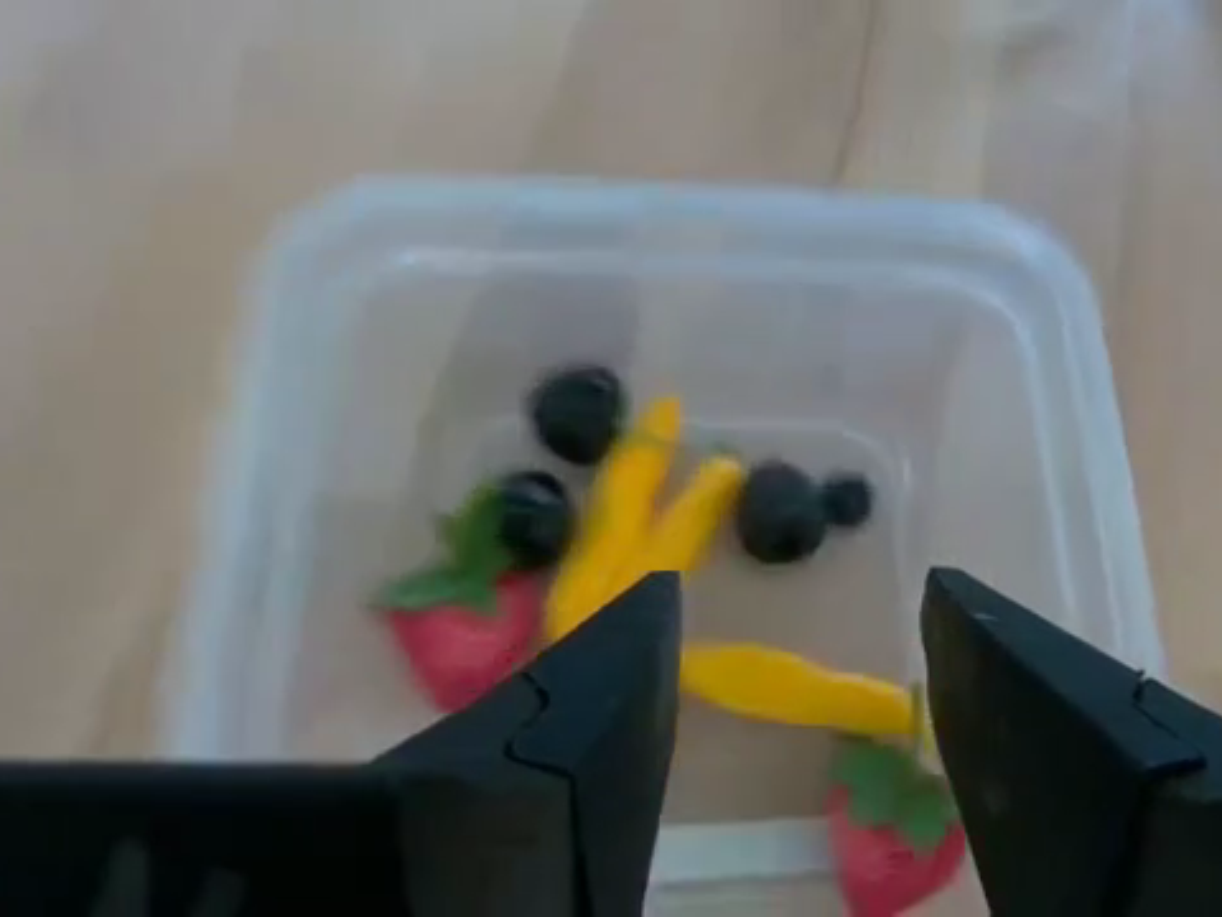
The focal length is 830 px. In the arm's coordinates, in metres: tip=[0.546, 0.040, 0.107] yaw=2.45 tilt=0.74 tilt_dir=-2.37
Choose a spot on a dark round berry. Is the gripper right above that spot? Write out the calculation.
Dark round berry: at (576, 403)
Where the gripper would land: (741, 686)
Offset right in the picture ≈ -0.039 m
Offset up in the picture ≈ 0.063 m
Picture right, in the arm's axes = (cos(yaw), sin(yaw)) = (cos(2.45), sin(2.45)) = (-0.770, 0.638)
Picture up, in the arm's axes = (-sin(yaw), cos(yaw)) = (-0.638, -0.770)
Move = offset right × picture right + offset up × picture up = -0.039 × (-0.770, 0.638) + 0.063 × (-0.638, -0.770) = (-0.010, -0.073) m
Target = tip + move = (0.546, 0.040) + (-0.010, -0.073) = (0.536, -0.033) m
Length of the move = √((-0.010)² + (-0.073)²) = 0.074 m
Lined up (within 0.02 m)? 0.074 ≥ 0.02, so no
